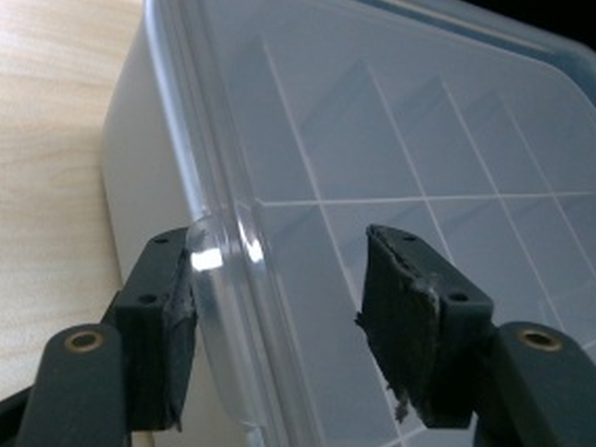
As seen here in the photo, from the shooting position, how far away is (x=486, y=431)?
0.235ft

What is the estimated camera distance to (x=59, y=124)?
7.05 inches

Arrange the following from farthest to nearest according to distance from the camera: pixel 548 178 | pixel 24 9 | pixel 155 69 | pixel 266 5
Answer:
1. pixel 548 178
2. pixel 24 9
3. pixel 266 5
4. pixel 155 69

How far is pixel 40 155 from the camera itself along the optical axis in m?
0.169

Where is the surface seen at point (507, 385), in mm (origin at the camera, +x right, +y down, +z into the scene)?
(28, 22, 65)

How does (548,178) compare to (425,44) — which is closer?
(425,44)

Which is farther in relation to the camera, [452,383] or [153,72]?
[153,72]

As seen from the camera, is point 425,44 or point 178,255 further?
point 425,44

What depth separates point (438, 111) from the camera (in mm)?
225

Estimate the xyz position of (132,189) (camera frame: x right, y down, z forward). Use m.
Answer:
(-0.055, -0.011, 0.144)

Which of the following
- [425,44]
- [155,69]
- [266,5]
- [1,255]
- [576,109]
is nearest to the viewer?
[155,69]

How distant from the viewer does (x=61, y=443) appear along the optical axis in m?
0.047

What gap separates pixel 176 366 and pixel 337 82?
0.147 m

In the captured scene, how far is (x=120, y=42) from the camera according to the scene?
0.709ft

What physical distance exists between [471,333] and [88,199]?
15.1cm

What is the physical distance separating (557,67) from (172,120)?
293 mm

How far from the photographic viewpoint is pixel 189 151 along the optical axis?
0.089 metres

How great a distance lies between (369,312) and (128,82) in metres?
0.099

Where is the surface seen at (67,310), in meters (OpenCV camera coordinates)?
(-0.082, 0.031, 0.152)

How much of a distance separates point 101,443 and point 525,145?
26.8 cm

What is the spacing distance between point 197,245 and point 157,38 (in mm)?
47

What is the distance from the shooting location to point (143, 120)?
123mm

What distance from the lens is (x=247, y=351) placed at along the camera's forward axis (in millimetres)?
77
